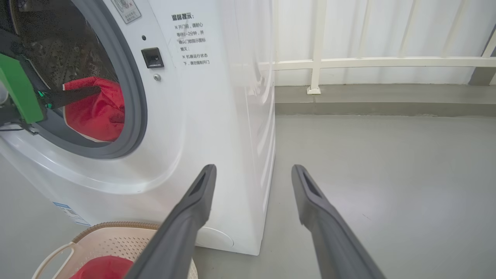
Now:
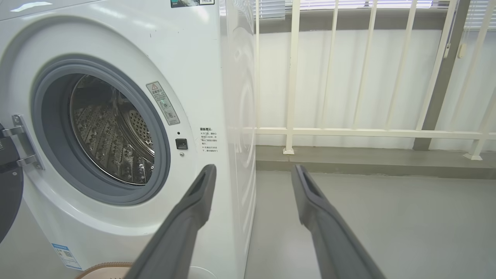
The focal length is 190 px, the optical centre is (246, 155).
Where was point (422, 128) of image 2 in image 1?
[492, 53]
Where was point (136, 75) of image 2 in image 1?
out of view
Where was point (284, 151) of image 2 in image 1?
[309, 90]
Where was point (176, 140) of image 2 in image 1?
[144, 52]
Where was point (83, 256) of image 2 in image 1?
[87, 214]
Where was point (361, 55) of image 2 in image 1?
out of view
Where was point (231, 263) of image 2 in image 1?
[247, 225]
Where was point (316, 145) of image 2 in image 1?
[348, 82]
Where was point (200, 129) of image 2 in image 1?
[173, 19]
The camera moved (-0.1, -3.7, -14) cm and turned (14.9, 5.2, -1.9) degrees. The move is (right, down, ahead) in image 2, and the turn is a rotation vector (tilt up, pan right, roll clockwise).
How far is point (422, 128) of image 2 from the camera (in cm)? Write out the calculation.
In image 1: (492, 53)
Lens distortion: too large to triangulate
Depth by eye ~ 118.7 cm
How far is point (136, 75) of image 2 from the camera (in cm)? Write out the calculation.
In image 1: out of view, so can't triangulate
Depth by eye ~ 33.5 cm
